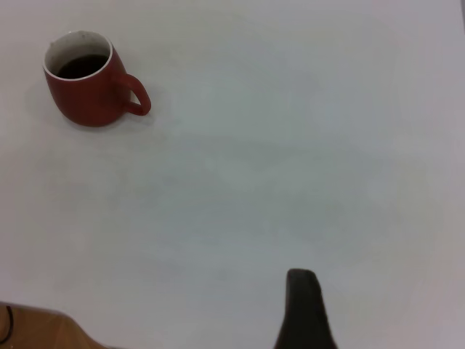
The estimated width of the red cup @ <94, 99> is ninety-four millimetres.
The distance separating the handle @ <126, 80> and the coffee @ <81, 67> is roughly seventy-five millimetres.
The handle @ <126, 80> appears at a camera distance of five hundred nineteen millimetres.
